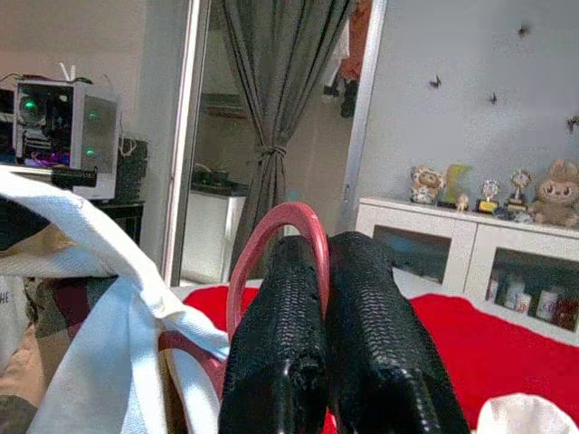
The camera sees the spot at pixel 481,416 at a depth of 0.36m.
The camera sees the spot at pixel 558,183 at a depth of 1.24m.
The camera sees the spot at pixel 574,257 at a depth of 1.02m.
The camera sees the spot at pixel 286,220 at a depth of 0.10m.
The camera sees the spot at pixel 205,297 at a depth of 0.63m.
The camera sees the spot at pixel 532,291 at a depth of 1.09m.
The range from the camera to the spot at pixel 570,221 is 1.23m.
